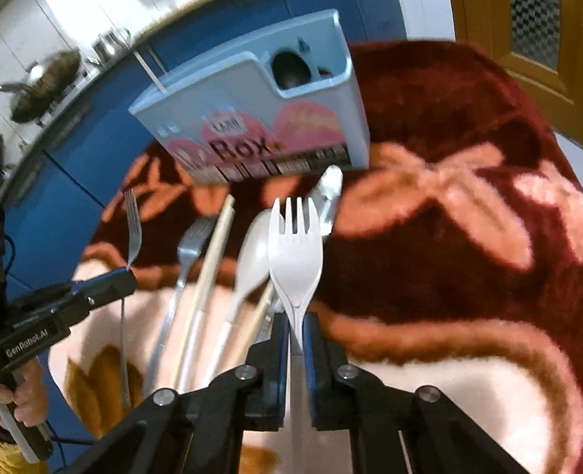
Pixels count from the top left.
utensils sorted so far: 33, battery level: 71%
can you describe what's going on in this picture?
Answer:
a black gripper is reaching over a fuzzy dark brown blanket with orange and cream patterns. several utensils are spread out on the blanket, and a light blue container sits behind them. another black gripper is partly visible at the left edge.
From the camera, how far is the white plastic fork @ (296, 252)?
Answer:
Around 13 centimeters.
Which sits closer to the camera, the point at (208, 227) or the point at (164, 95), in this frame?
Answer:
The point at (164, 95).
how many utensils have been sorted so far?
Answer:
33 utensils
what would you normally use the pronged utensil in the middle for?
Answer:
eating food
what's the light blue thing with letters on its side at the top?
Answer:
a box
